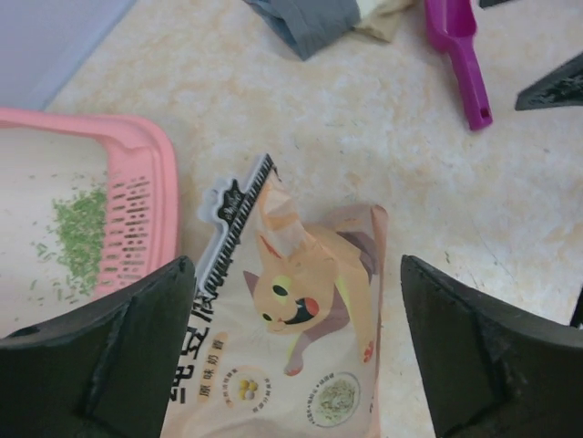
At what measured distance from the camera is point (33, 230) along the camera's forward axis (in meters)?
0.436

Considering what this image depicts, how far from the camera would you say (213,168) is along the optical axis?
1.474 ft

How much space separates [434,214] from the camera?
41.5 centimetres

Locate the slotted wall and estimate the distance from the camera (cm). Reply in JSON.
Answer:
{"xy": [132, 205], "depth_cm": 34.5}

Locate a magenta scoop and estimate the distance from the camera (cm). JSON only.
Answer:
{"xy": [460, 50], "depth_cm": 43.2}

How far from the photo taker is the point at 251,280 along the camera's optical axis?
0.293 metres

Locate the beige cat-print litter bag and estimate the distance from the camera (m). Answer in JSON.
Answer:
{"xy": [314, 315], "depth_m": 0.290}

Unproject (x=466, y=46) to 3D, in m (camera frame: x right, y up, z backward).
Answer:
(0.209, 0.213, -0.432)

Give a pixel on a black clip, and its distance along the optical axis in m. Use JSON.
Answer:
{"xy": [235, 219], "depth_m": 0.305}

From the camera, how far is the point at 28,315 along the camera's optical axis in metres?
0.406

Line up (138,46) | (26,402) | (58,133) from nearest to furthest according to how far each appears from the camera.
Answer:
(26,402) < (58,133) < (138,46)

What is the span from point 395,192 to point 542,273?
181 millimetres

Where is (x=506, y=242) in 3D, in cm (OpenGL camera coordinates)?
(23.9, -2.6, -40.0)

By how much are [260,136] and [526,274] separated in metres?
0.351

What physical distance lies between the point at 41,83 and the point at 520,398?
2.076ft

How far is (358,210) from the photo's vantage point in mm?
400

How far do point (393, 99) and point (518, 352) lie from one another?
1.451 feet

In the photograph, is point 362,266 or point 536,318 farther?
point 362,266

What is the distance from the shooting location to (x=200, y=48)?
506mm

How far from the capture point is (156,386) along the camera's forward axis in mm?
110

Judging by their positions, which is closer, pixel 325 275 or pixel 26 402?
pixel 26 402
